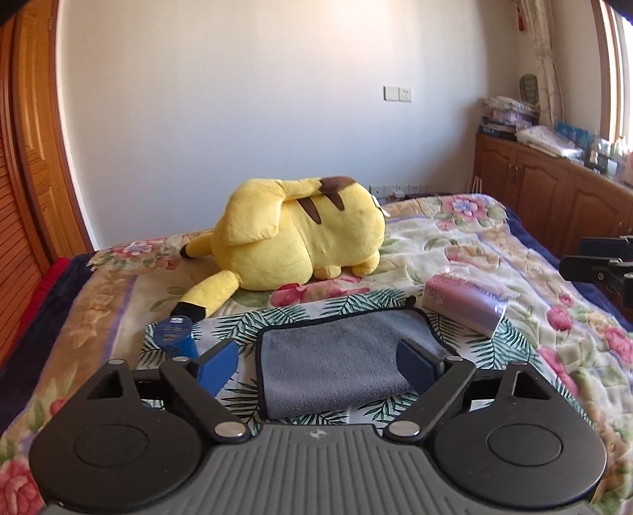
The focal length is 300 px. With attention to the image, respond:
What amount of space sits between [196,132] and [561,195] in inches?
71.15

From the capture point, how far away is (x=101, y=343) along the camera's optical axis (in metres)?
0.435

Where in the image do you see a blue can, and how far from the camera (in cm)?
(176, 336), 38.6 cm

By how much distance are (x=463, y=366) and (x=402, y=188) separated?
1.710 meters

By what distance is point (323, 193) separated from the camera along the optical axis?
0.594m

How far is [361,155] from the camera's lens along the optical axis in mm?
1508

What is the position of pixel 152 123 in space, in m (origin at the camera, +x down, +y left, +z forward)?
(-0.765, 0.851, 1.178)

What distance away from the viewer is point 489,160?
1.466 m

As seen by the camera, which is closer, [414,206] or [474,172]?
[414,206]

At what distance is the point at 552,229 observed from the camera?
110.2cm

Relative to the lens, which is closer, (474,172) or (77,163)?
(77,163)

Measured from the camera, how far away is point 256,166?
1.440m

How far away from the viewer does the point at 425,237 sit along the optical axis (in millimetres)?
789

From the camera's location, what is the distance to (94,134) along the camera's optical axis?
1.101m

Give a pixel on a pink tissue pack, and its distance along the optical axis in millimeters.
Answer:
[466, 307], 452 millimeters

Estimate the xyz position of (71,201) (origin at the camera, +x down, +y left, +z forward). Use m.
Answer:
(-0.397, 1.366, 1.154)

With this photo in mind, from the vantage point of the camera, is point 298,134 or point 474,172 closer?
point 298,134

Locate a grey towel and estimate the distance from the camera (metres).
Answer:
(336,357), 0.419 metres

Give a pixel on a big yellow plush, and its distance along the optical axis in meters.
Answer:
(297, 241), 0.585 meters

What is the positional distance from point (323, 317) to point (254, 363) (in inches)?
5.82

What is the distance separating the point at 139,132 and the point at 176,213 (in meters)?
0.513
